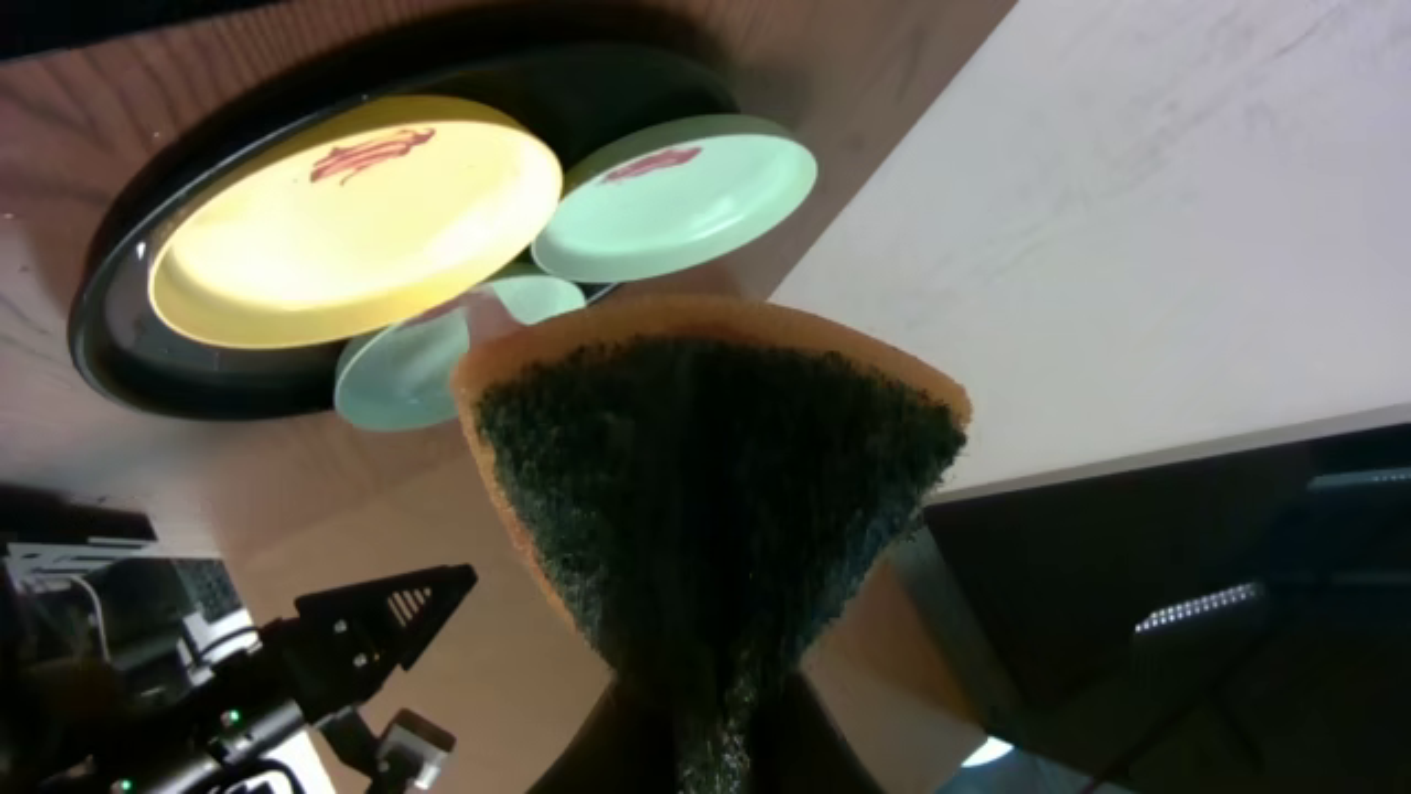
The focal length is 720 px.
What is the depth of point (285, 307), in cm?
36.6
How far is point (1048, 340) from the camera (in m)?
0.634
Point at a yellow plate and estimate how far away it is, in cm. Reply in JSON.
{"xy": [360, 223], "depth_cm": 33.9}
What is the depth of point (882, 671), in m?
1.048
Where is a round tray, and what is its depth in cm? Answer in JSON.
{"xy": [589, 91], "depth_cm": 33.2}
